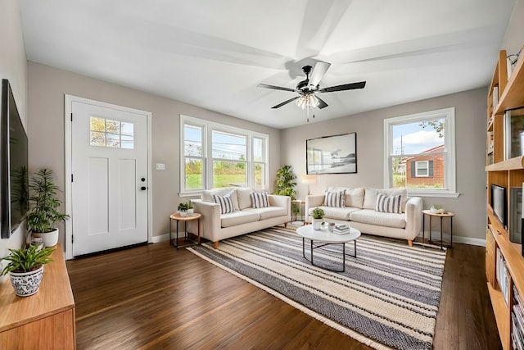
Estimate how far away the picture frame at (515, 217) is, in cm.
135.5
